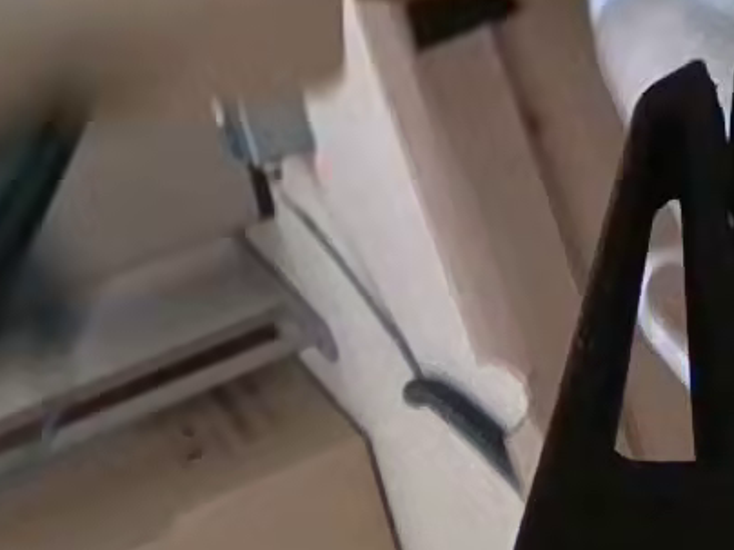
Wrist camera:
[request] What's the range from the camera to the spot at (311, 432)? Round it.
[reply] 121 centimetres
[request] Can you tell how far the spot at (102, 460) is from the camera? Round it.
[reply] 127 centimetres
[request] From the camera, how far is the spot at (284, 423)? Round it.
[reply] 123 centimetres
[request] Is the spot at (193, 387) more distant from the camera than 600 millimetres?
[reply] Yes
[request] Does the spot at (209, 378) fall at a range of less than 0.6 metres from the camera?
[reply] No
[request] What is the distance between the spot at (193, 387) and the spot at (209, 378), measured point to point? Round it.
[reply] 2 centimetres
